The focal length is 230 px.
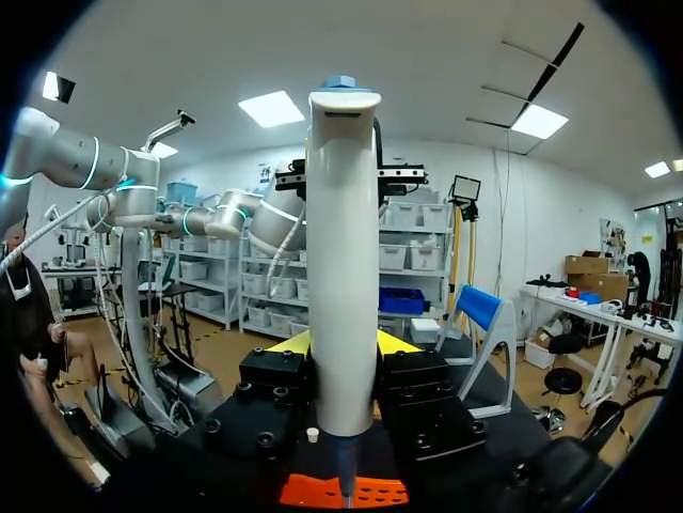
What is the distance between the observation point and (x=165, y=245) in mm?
2966

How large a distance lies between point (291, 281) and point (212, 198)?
1662 millimetres

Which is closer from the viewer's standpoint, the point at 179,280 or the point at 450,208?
the point at 450,208

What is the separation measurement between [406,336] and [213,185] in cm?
376.6

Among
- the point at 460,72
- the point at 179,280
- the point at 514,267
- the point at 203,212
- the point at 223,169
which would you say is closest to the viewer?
the point at 203,212

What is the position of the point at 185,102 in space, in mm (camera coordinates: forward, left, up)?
(1623, 1815, 1664)

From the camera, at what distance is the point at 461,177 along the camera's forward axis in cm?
172.9

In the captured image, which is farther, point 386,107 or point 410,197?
point 410,197

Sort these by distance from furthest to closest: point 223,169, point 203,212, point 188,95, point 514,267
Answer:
point 223,169, point 514,267, point 188,95, point 203,212

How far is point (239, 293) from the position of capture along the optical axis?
249.4 cm

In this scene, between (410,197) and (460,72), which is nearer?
(460,72)

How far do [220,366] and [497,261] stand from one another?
3283 mm

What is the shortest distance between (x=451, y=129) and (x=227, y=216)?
8.739ft

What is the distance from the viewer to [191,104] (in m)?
1.70

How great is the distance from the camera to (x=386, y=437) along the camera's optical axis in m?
0.31

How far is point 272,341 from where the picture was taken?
237.1cm

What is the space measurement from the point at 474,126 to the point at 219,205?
271.1 cm

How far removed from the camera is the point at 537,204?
7.463ft

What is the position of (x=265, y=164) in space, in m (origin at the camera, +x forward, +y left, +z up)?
(3.072, 1.223, 1.293)

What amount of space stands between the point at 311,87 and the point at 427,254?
1.98 m

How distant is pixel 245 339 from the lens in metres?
2.32

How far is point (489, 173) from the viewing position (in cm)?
243.6

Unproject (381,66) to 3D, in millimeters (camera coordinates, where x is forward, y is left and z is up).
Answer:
(1408, -294, 1530)
